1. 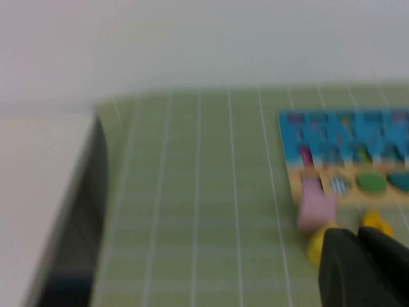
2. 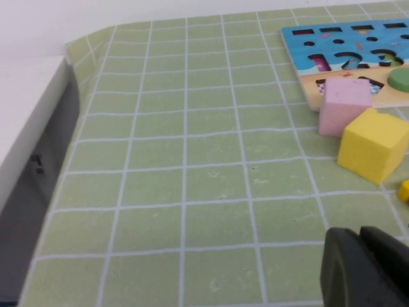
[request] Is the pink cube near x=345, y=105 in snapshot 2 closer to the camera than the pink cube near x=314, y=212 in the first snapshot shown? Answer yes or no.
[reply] Yes
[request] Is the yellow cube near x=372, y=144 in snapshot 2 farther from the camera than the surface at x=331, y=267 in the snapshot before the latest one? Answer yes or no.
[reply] Yes
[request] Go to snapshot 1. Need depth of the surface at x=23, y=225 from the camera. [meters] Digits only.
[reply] 0.498
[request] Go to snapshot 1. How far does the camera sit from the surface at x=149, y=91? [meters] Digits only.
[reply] 0.665
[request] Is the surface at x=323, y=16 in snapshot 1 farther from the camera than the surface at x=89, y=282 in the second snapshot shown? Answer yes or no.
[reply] Yes
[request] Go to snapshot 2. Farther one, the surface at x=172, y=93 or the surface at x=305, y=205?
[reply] surface at x=172, y=93
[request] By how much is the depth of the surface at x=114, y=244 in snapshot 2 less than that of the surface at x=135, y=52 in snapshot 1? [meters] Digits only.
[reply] 0.358
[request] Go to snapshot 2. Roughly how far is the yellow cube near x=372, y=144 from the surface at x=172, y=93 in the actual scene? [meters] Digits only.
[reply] 0.209
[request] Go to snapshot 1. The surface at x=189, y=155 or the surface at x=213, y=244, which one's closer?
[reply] surface at x=213, y=244
